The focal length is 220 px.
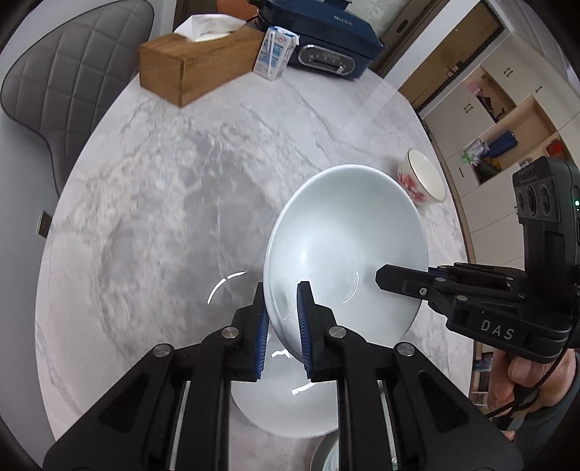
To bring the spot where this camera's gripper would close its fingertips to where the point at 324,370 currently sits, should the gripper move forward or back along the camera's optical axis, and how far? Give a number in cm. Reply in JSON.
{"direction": "back", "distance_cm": 6.7}

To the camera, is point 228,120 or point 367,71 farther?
point 367,71

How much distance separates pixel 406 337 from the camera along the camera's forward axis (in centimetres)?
27.3

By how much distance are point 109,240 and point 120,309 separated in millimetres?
77

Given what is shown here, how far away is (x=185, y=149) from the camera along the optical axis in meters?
0.26

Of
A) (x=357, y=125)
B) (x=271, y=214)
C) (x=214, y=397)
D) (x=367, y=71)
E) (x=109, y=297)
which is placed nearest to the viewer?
(x=214, y=397)

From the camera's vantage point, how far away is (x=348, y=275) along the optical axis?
160 millimetres

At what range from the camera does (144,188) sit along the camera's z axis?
0.748 feet

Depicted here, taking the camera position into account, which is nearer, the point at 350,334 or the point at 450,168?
the point at 350,334

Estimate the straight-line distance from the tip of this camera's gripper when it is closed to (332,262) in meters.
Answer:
0.05

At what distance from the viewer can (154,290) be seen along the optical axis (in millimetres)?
195

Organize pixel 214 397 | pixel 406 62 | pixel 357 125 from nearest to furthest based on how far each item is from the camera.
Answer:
pixel 214 397, pixel 357 125, pixel 406 62

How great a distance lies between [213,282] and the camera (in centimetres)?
22.0

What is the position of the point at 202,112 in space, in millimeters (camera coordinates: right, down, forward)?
(-125, -187, 298)

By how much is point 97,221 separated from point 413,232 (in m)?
0.31

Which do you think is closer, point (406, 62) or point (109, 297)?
point (109, 297)

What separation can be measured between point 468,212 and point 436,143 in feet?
3.46

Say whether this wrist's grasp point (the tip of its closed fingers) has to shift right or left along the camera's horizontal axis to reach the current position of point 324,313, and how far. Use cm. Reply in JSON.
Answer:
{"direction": "right", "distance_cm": 1.8}

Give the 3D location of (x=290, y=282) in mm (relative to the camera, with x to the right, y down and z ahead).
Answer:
(5, 30, 133)

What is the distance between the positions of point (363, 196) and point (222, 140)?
229 mm

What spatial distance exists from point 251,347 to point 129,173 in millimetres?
264

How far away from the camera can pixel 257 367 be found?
68 mm

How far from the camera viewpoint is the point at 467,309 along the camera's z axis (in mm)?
82

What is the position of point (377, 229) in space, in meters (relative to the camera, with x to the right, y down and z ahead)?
(0.069, -0.002, 0.154)

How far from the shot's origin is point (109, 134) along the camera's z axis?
232mm

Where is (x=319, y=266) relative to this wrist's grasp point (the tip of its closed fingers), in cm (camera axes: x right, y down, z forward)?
(2.5, -1.1, 2.1)

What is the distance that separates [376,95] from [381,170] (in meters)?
0.34
